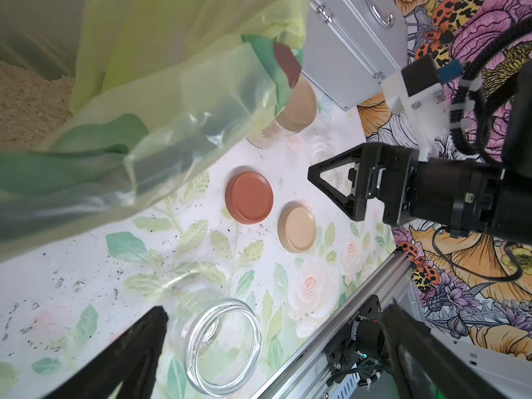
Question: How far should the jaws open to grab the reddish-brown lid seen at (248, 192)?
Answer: 0.08 m

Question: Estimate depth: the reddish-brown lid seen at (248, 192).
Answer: 0.37 m

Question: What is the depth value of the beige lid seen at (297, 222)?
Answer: 0.42 m

